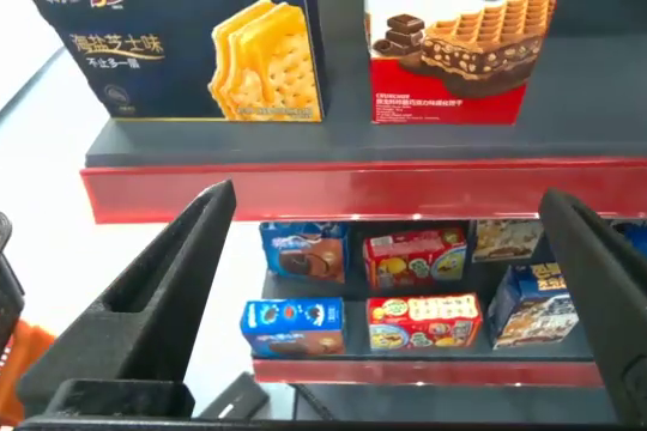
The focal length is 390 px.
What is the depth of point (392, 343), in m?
0.554
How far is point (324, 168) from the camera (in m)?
0.258
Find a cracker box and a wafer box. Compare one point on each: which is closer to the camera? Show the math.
Cracker box: pixel (418, 322), depth ≈ 52.0 cm
Wafer box: pixel (181, 59), depth ≈ 24.9 cm
Comparison: 24.9 < 52.0
Closer to the camera: wafer box
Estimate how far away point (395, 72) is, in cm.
24.3
